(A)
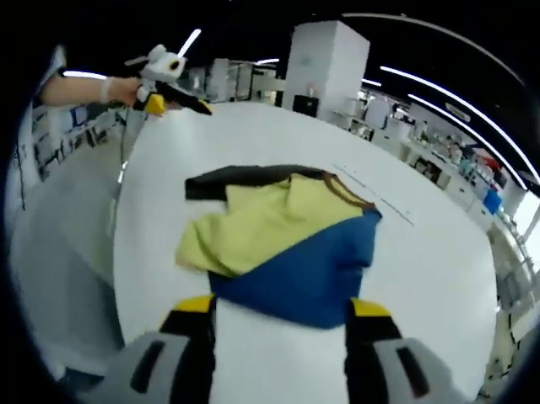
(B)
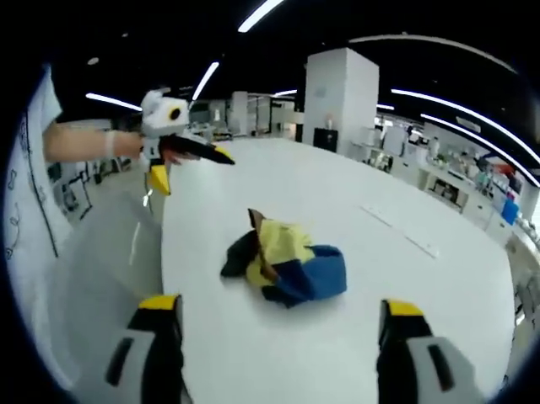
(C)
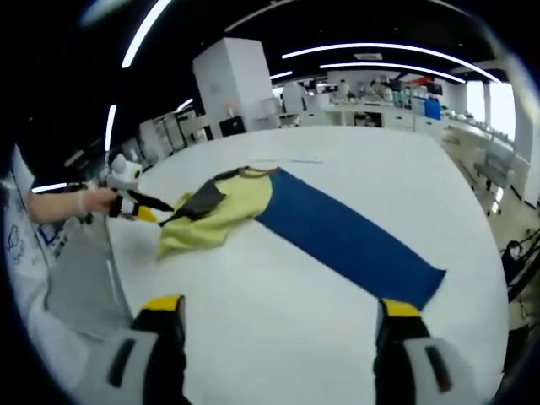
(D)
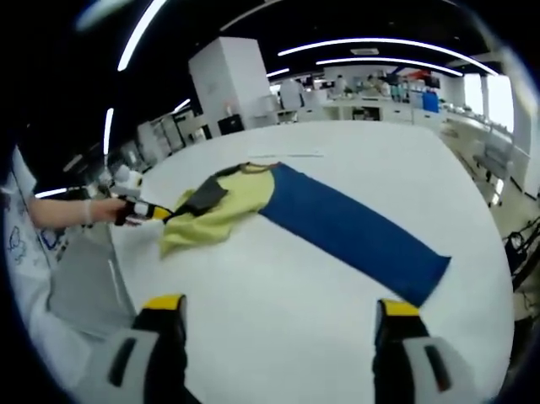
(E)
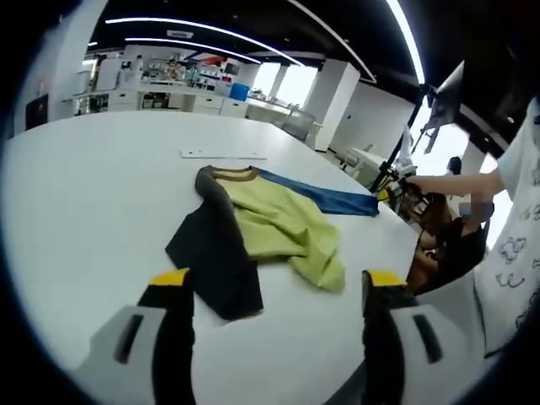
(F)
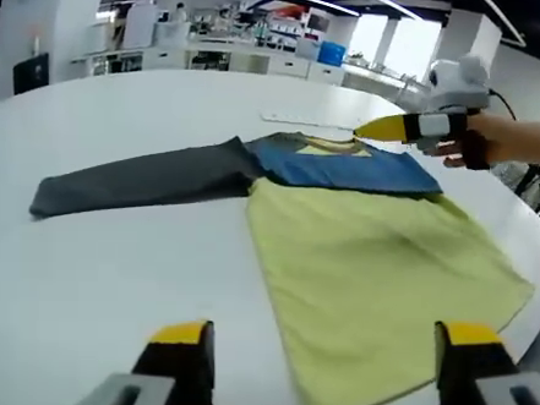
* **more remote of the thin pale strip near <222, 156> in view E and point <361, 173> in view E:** point <361, 173> in view E
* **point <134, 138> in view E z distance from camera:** 42 cm
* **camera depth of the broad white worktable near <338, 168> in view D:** 41 cm
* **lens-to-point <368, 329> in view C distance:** 14 cm
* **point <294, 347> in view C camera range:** 14 cm
